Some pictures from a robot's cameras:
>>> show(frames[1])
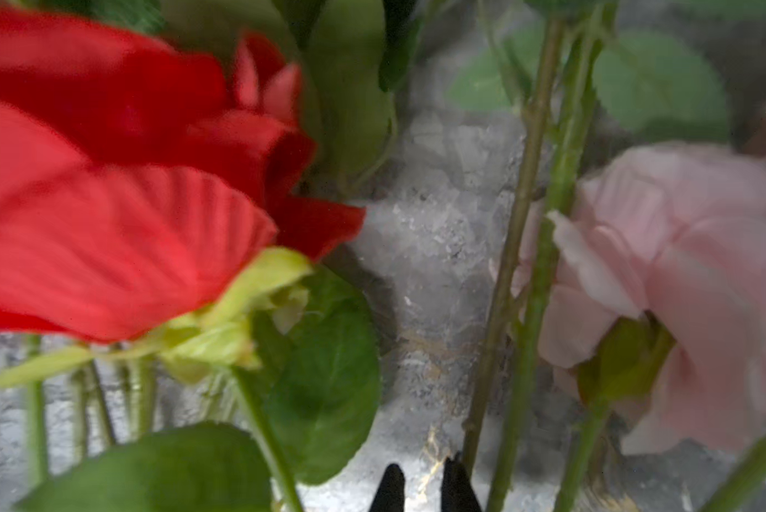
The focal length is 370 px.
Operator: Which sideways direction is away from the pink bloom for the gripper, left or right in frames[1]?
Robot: left
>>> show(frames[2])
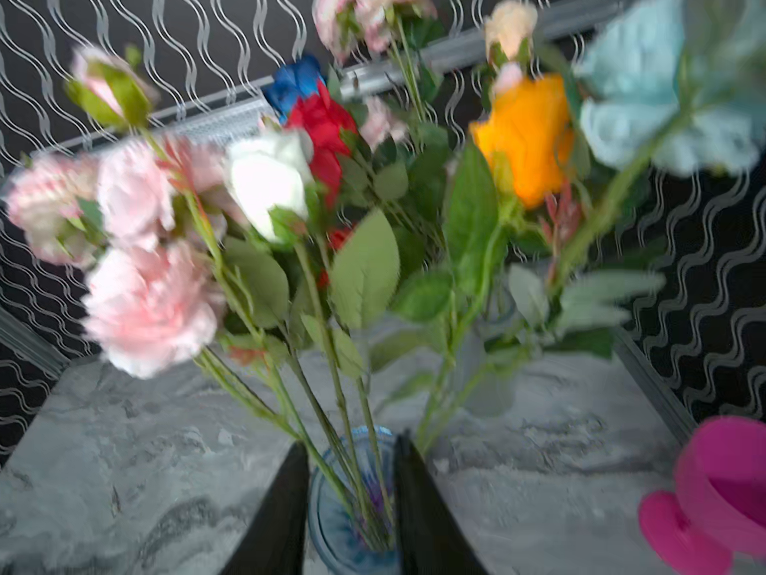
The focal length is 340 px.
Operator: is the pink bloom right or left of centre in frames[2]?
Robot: left
